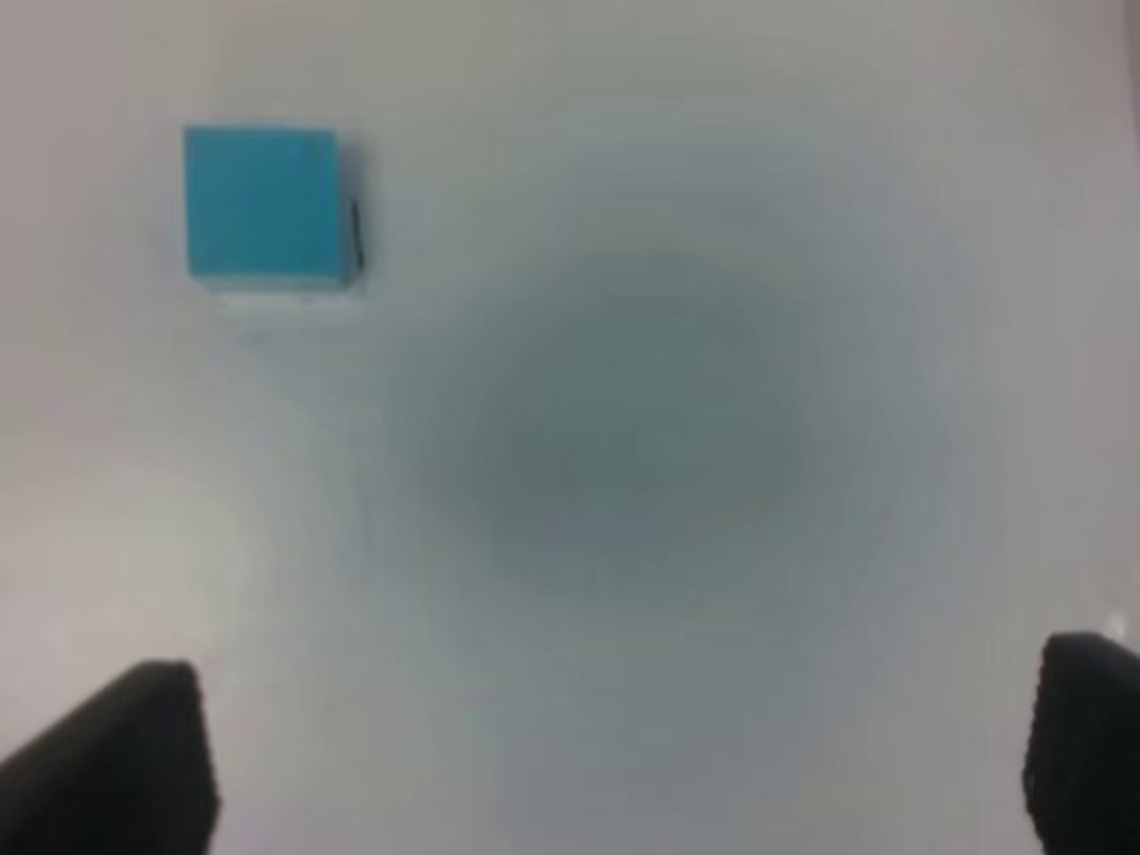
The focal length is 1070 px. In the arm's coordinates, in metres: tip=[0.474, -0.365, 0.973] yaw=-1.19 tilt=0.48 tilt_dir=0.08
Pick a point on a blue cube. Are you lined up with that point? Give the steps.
Blue cube: pixel (264, 203)
Going straight down, the gripper lands at: (475, 579)
Offset right in the picture: about -0.059 m
Offset up in the picture: about 0.106 m
Picture right, in the arm's axes = (cos(yaw), sin(yaw)) = (cos(-1.19), sin(-1.19)) = (0.372, -0.928)
Picture up, in the arm's axes = (-sin(yaw), cos(yaw)) = (0.928, 0.372)
Move = offset right * picture right + offset up * picture up = -0.059 * (0.372, -0.928) + 0.106 * (0.928, 0.372) = (0.076, 0.094) m
New position = tip + move = (0.474, -0.365) + (0.076, 0.094) = (0.550, -0.271) m
Distance to move = sqrt(0.076^2 + 0.094^2) = 0.121 m
Lined up (within 0.02 m)? 0.121 >= 0.02, so no
